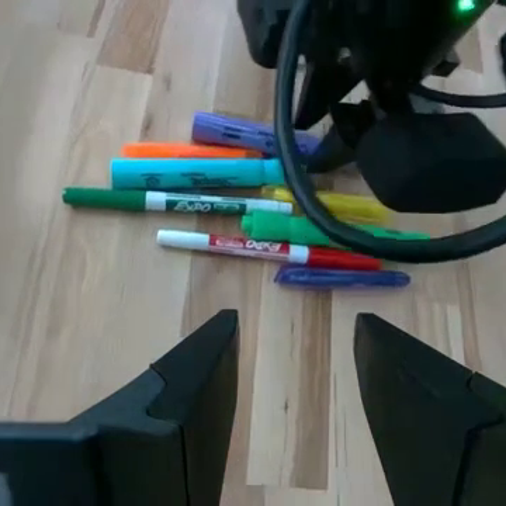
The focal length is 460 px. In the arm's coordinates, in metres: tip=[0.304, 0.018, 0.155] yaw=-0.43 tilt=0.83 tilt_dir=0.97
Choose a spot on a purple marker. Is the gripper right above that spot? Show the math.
Purple marker: at (222, 131)
Going straight down, the gripper lands at: (231, 419)
Gap right in the picture ≈ -0.016 m
Gap up in the picture ≈ 0.171 m
Picture right, in the arm's axes = (cos(yaw), sin(yaw)) = (cos(-0.43), sin(-0.43)) = (0.909, -0.417)
Picture up, in the arm's axes = (-sin(yaw), cos(yaw)) = (0.417, 0.909)
Move = gap right × picture right + gap up × picture up = -0.016 × (0.909, -0.417) + 0.171 × (0.417, 0.909) = (0.057, 0.162) m
New position = tip + move = (0.304, 0.018) + (0.057, 0.162) = (0.361, 0.180) m
Length of the move = √(0.057² + 0.162²) = 0.172 m
Lined up (within 0.02 m)? 0.172 ≥ 0.02, so no
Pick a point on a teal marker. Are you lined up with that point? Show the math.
Teal marker: at (138, 173)
Going straight down, the gripper lands at: (231, 419)
Gap right in the picture ≈ -0.064 m
Gap up in the picture ≈ 0.134 m
Picture right, in the arm's axes = (cos(yaw), sin(yaw)) = (cos(-0.43), sin(-0.43)) = (0.909, -0.417)
Picture up, in the arm's axes = (-sin(yaw), cos(yaw)) = (0.417, 0.909)
Move = gap right × picture right + gap up × picture up = -0.064 × (0.909, -0.417) + 0.134 × (0.417, 0.909) = (-0.002, 0.148) m
New position = tip + move = (0.304, 0.018) + (-0.002, 0.148) = (0.302, 0.166) m
Length of the move = √((-0.002)² + 0.148²) = 0.148 m
Lined up (within 0.02 m)? 0.148 ≥ 0.02, so no
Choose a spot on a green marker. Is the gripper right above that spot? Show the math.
Green marker: at (82, 197)
Going straight down, the gripper lands at: (231, 419)
Gap right in the picture ≈ -0.094 m
Gap up in the picture ≈ 0.118 m
Picture right, in the arm's axes = (cos(yaw), sin(yaw)) = (cos(-0.43), sin(-0.43)) = (0.909, -0.417)
Picture up, in the arm's axes = (-sin(yaw), cos(yaw)) = (0.417, 0.909)
Move = gap right × picture right + gap up × picture up = -0.094 × (0.909, -0.417) + 0.118 × (0.417, 0.909) = (-0.036, 0.146) m
New position = tip + move = (0.304, 0.018) + (-0.036, 0.146) = (0.268, 0.164) m
Length of the move = √((-0.036)² + 0.146²) = 0.150 m
Lined up (within 0.02 m)? 0.150 ≥ 0.02, so no
